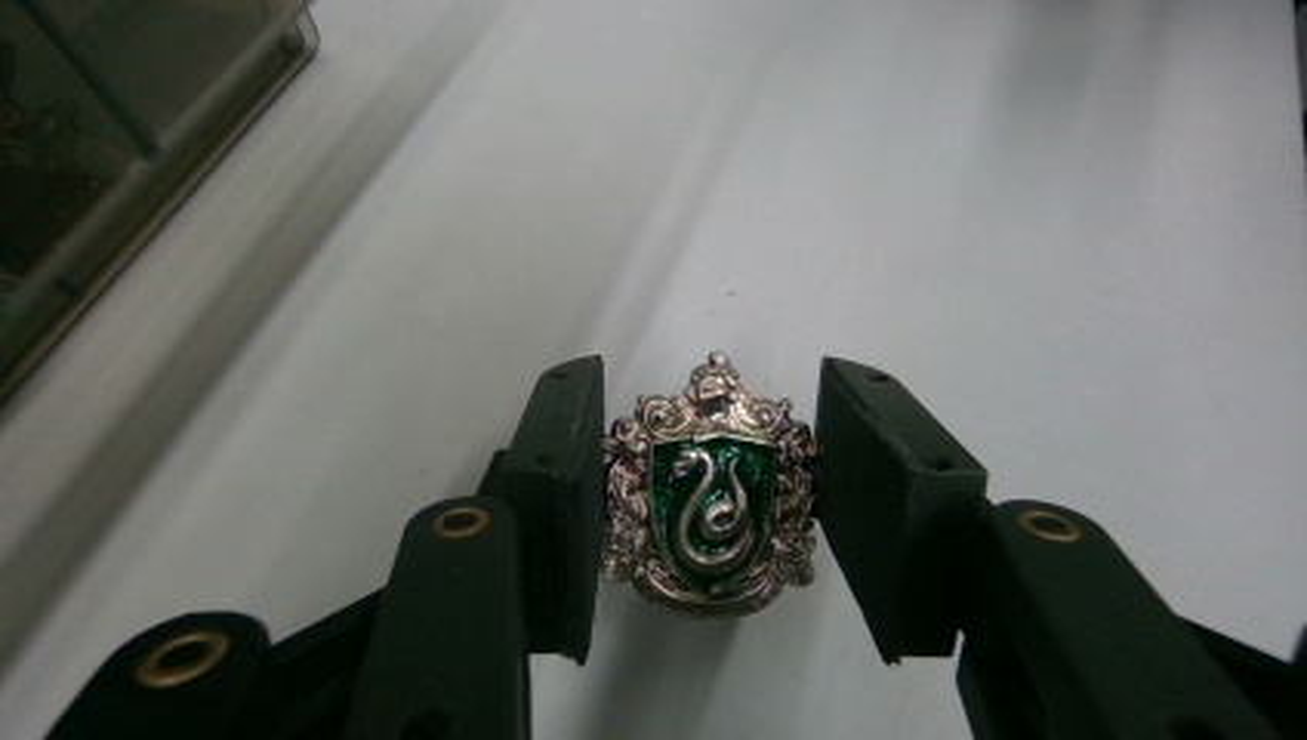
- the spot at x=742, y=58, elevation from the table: 0.000 meters
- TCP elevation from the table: 0.022 meters
